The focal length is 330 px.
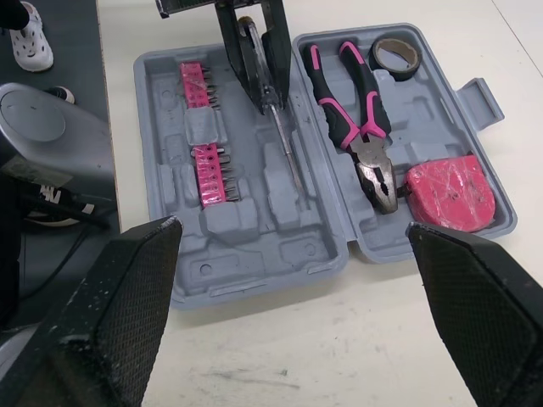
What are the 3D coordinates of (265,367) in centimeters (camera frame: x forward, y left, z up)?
(20.4, 0.4, -10.0)

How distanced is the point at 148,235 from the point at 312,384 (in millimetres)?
171

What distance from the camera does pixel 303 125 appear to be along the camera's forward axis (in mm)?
244

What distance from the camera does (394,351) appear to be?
0.21 metres

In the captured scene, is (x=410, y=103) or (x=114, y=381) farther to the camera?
(x=410, y=103)

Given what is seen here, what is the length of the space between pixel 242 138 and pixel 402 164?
0.12 metres

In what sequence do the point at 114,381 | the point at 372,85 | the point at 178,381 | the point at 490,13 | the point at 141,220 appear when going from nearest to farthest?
1. the point at 114,381
2. the point at 178,381
3. the point at 141,220
4. the point at 372,85
5. the point at 490,13

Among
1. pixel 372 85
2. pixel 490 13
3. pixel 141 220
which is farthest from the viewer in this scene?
pixel 490 13

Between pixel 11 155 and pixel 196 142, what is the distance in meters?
0.20

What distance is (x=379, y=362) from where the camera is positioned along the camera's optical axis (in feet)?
0.69

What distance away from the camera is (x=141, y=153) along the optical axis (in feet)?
0.81

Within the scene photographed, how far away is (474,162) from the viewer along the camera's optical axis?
24.6 cm

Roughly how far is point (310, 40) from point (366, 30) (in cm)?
5.1

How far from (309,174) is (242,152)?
5.2cm

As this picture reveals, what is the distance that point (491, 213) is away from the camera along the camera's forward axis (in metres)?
0.23

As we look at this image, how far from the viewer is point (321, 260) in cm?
21.7

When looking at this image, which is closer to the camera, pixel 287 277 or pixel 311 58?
pixel 287 277

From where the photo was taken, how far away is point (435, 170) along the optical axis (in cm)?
24.2

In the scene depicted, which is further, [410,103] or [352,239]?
[410,103]

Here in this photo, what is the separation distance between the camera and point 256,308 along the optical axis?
0.699 ft

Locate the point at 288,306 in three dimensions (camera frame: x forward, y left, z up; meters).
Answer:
(0.216, -0.010, -0.066)

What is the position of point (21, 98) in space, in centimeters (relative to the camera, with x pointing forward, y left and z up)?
(31.1, 23.9, 10.2)

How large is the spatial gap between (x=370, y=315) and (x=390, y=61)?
0.21 meters
